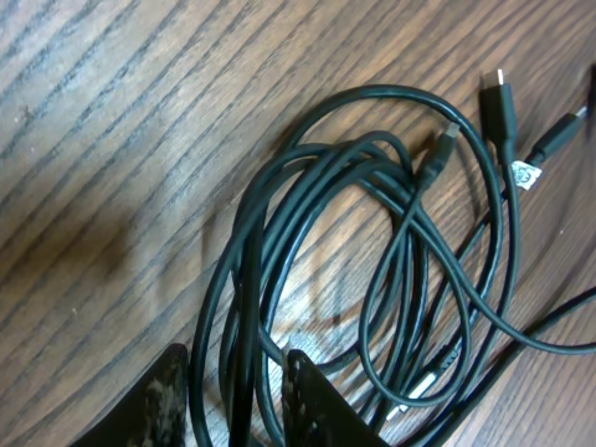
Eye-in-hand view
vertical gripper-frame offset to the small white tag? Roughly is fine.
Up 1 cm
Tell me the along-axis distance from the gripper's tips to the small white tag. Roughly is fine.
Around 11 cm
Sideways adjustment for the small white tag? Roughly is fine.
Right 14 cm
